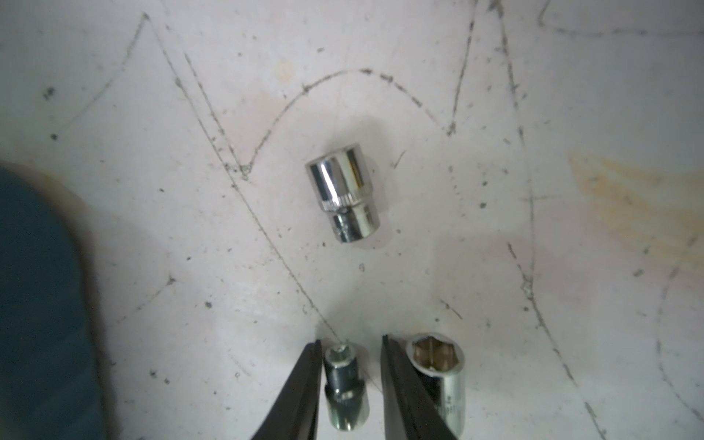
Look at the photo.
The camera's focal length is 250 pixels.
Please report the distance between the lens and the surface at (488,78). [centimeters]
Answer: 7.9 cm.
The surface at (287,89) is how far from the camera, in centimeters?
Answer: 8.2 cm.
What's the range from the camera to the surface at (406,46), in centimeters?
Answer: 7.8 cm.
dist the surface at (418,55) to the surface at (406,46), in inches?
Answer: 0.2 in.
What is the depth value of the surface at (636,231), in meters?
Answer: 0.086 m.
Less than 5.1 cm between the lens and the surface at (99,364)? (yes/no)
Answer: No.
